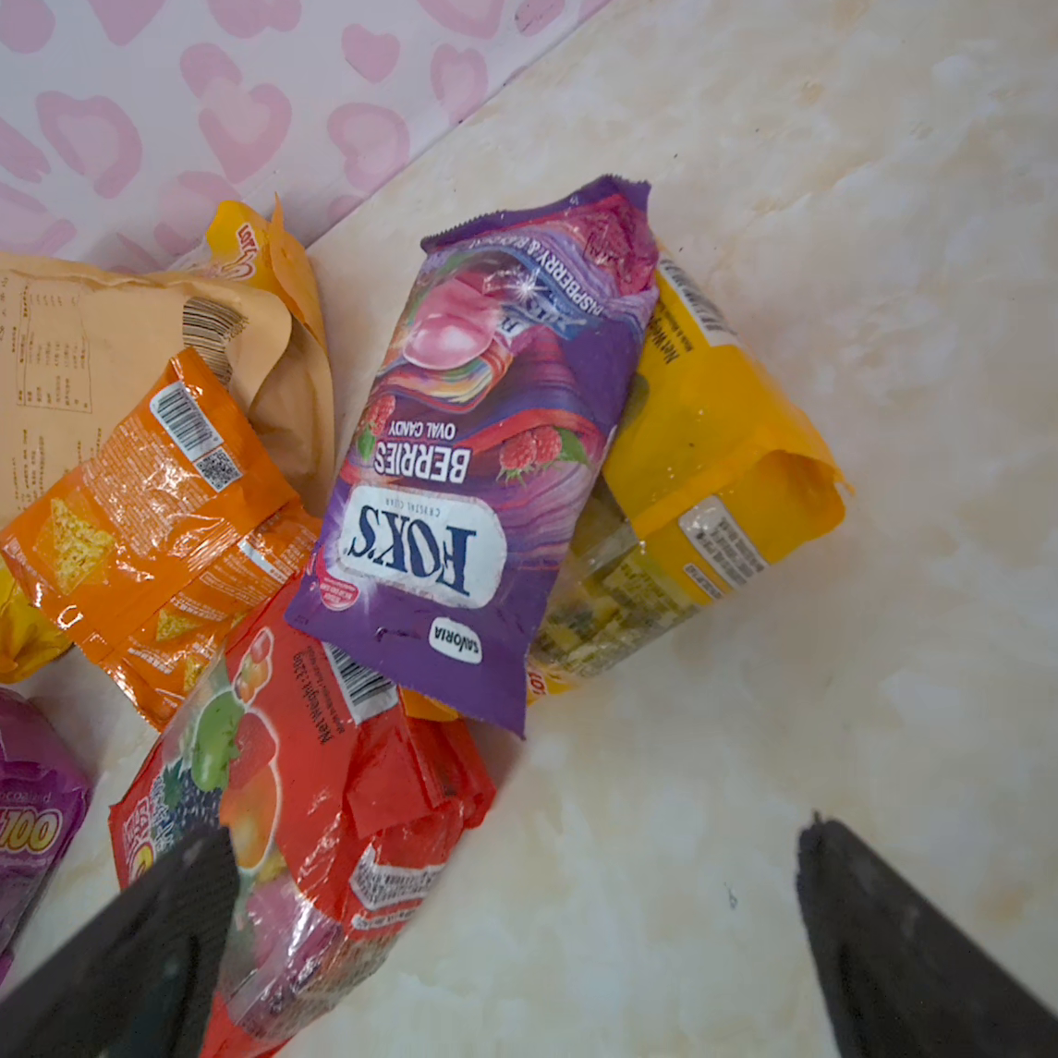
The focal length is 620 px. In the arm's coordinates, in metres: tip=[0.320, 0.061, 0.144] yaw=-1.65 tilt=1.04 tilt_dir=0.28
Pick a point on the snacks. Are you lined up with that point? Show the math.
Snacks: pixel (165, 525)
Where the gripper would land, going straight down: (717, 852)
Gap right in the image ≈ -0.202 m
Gap up in the image ≈ 0.122 m
Image right, in the arm's axes = (cos(yaw), sin(yaw)) = (cos(-1.65), sin(-1.65)) = (-0.079, -0.997)
Image up, in the arm's axes = (-sin(yaw), cos(yaw)) = (0.997, -0.079)
Move = gap right × image right + gap up × image up = -0.202 × (-0.079, -0.997) + 0.122 × (0.997, -0.079) = (0.138, 0.192) m
New position = tip + move = (0.320, 0.061) + (0.138, 0.192) = (0.458, 0.253) m
Length of the move = √(0.138² + 0.192²) = 0.236 m
Lined up (within 0.02 m)? 0.236 ≥ 0.02, so no
